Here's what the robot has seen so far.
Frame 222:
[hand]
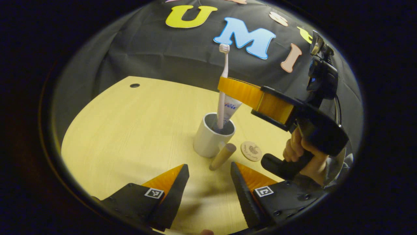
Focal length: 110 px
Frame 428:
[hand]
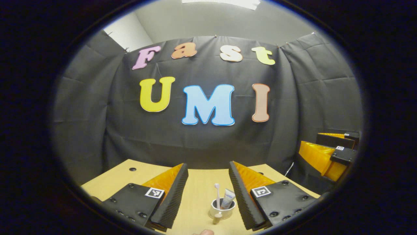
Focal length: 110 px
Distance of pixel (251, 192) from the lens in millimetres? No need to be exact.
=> 60 millimeters
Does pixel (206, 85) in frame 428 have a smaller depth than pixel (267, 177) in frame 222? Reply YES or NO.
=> NO
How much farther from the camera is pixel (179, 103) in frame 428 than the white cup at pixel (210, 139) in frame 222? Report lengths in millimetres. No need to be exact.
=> 418 millimeters
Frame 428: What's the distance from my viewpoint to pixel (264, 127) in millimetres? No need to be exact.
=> 661 millimeters
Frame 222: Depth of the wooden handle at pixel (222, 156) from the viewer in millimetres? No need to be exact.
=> 199 millimeters
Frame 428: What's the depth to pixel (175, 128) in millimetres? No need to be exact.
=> 654 millimeters
